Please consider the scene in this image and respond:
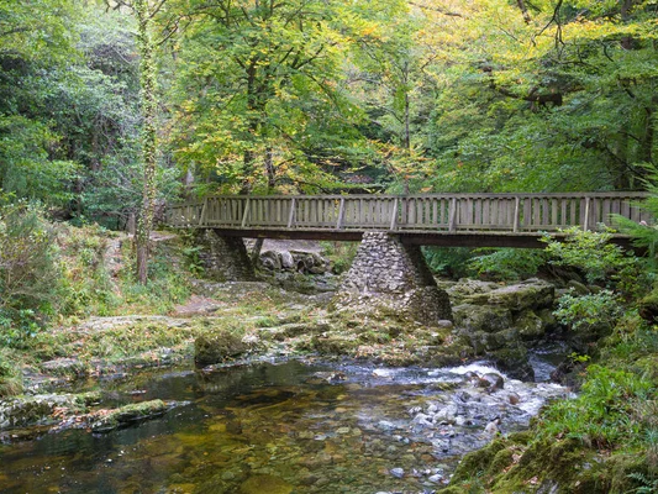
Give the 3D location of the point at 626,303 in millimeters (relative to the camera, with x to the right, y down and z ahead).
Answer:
(5118, 967, 9613)

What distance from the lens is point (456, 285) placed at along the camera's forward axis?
71.1 ft

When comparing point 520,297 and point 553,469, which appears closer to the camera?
point 553,469

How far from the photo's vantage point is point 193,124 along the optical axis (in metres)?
19.6

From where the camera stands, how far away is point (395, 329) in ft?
46.4

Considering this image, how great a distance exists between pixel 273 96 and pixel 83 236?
796cm

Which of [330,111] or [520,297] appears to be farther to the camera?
[330,111]

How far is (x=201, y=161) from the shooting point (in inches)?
780

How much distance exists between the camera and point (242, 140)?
1871 centimetres

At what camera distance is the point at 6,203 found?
11.8 metres

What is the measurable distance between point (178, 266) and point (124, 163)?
553cm

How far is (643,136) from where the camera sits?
13.6 metres

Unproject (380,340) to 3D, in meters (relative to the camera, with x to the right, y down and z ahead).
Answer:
(1.26, 2.27, 13.43)

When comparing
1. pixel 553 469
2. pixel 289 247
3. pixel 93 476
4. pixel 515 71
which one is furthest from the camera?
pixel 289 247

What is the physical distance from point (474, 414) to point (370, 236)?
29.5ft

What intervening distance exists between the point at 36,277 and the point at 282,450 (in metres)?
6.56

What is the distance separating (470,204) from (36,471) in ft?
40.3

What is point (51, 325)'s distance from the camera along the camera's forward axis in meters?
11.0

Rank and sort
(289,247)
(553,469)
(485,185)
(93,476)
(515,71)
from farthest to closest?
(289,247) > (485,185) > (515,71) > (93,476) > (553,469)

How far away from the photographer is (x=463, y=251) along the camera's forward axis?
24491 mm

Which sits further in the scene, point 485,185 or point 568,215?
point 485,185

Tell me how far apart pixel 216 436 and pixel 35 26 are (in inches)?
461

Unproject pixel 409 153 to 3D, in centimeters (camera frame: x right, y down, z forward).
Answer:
(276, -321, 1906)
